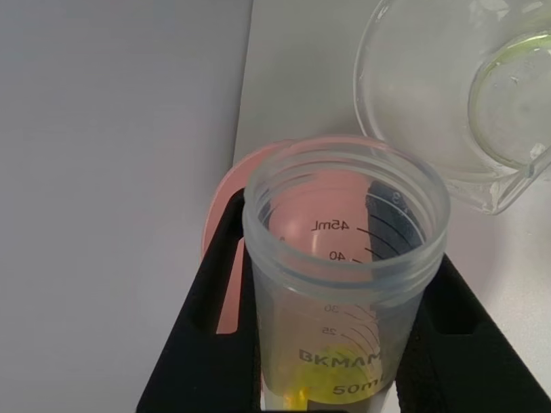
<question>Please report the distance between the lens and point (70, 221).</question>
<answer>Approximately 28.2 cm.</answer>
<question>Please report the distance between the lens and point (106, 278).</question>
<answer>Approximately 31.1 cm.</answer>
<question>Please report the distance between the lens and point (77, 187).</question>
<answer>Approximately 28.0 cm.</answer>
<question>Please report the distance between the lens and point (520, 296).</question>
<answer>Approximately 23.3 cm.</answer>
<question>Please report the distance between the lens and point (86, 172).</question>
<answer>Approximately 28.2 cm.</answer>
<question>Please report the distance between the lens and point (495, 139).</question>
<answer>Approximately 23.1 cm.</answer>
<question>How far from the camera would you say point (15, 382) is?</question>
<answer>Approximately 28.0 cm.</answer>
